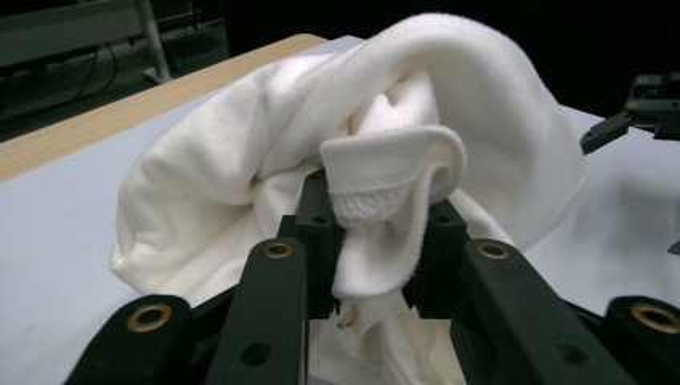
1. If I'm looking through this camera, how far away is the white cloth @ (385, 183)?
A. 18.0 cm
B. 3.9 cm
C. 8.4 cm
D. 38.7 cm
C
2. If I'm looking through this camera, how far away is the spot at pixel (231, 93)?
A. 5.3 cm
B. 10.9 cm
B
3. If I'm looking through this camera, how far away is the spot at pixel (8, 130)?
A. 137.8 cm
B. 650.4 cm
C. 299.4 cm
A
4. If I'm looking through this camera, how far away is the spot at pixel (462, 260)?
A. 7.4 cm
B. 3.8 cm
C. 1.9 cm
A
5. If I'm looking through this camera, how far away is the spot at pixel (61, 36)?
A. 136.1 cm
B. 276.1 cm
A
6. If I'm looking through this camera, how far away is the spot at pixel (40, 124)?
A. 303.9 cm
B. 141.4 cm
B
